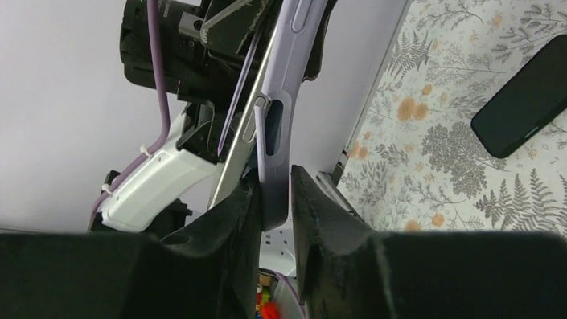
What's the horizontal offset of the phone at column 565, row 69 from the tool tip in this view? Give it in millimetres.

Right 316 millimeters.

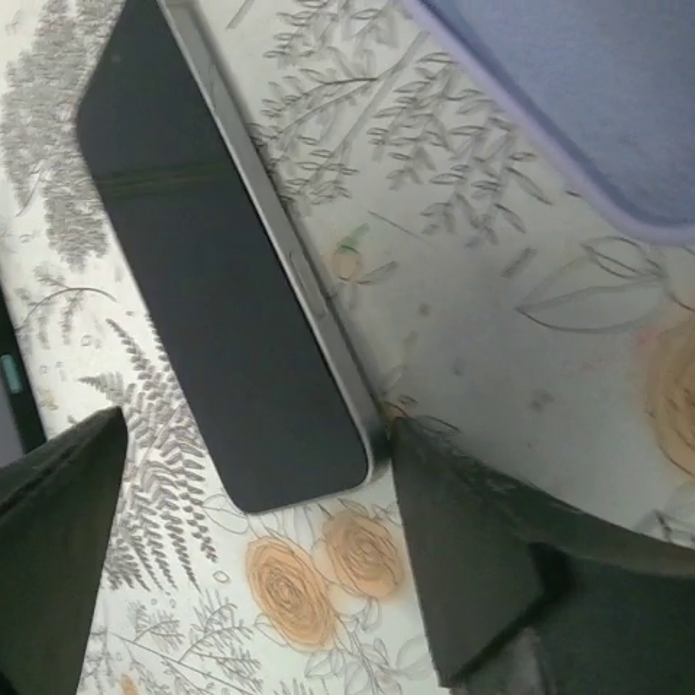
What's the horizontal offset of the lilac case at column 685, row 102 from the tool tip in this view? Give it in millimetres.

Right 67 millimeters.

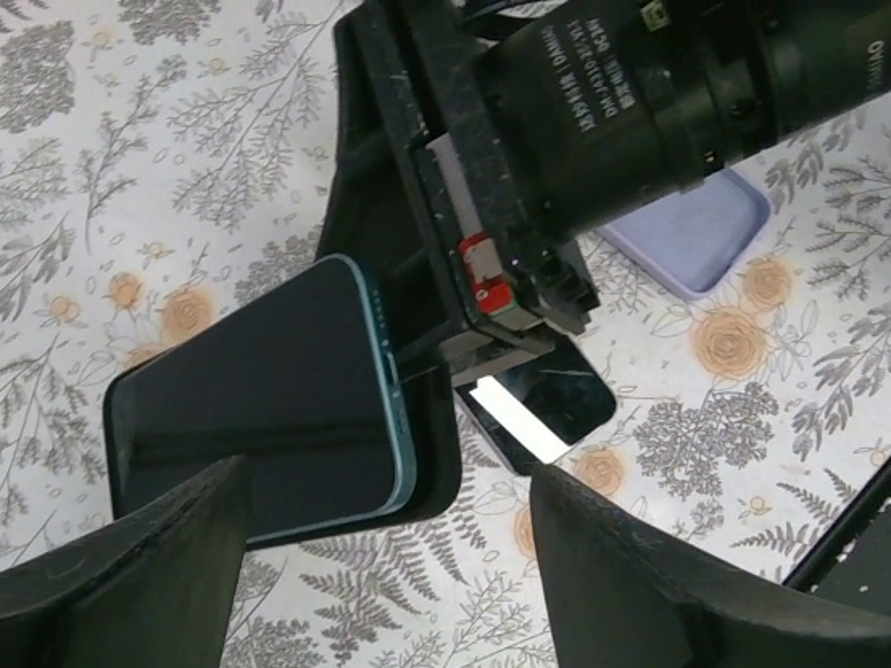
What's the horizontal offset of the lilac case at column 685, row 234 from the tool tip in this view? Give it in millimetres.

Right 170 millimeters.

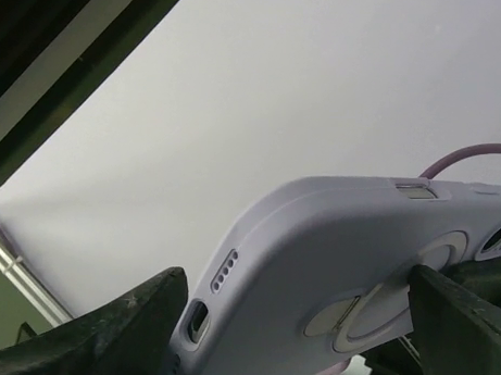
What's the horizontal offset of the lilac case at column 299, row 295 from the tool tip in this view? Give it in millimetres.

Right 1 millimeter.

